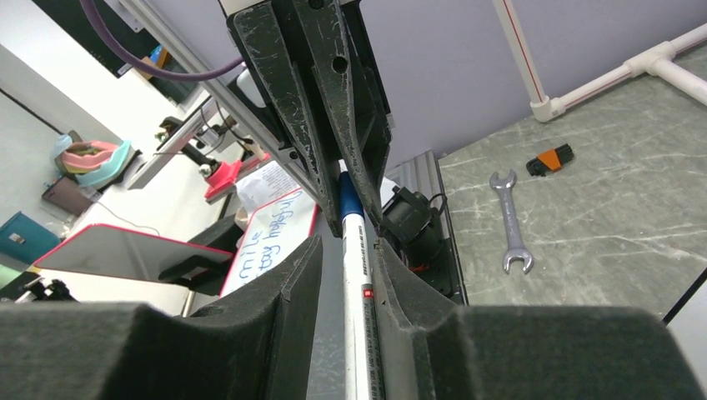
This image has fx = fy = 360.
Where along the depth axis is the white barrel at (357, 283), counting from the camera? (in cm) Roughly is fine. approximately 13cm
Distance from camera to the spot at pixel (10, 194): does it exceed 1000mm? yes
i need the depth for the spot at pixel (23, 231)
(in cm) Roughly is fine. approximately 206cm
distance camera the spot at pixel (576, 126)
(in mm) approximately 655mm
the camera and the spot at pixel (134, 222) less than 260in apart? yes
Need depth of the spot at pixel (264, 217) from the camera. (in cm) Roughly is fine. approximately 109cm
